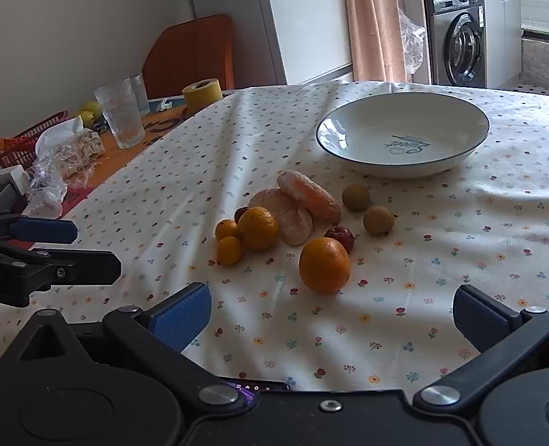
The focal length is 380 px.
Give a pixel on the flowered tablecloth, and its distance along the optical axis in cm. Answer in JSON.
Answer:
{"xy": [522, 215], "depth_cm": 29.1}

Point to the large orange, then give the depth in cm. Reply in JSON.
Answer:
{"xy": [324, 264], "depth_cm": 27.1}

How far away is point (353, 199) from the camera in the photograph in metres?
0.35

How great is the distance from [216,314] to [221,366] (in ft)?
0.16

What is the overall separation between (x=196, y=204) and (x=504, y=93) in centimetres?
50.9

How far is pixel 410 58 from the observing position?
1.47 meters

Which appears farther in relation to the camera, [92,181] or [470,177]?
[92,181]

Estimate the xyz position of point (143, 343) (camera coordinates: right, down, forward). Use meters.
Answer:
(-0.030, 0.027, 0.078)

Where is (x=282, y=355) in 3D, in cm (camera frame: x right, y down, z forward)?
(0.4, 9.3, 25.5)

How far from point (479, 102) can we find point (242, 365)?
0.51 metres

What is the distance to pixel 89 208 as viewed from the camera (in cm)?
51.1

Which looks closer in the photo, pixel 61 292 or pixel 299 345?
pixel 299 345

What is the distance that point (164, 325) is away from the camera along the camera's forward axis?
100mm

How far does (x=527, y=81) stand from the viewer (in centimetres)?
223.7

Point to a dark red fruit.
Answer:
[341, 237]

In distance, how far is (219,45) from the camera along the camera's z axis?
4.000 ft

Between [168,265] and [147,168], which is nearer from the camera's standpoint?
[168,265]

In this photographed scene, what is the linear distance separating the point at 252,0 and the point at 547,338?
1.29m

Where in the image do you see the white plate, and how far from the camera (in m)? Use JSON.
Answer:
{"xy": [471, 124], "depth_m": 0.396}

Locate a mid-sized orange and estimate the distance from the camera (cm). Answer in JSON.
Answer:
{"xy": [258, 227], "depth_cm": 33.3}

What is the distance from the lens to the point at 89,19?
1182 mm

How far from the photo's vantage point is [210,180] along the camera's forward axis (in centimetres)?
48.6
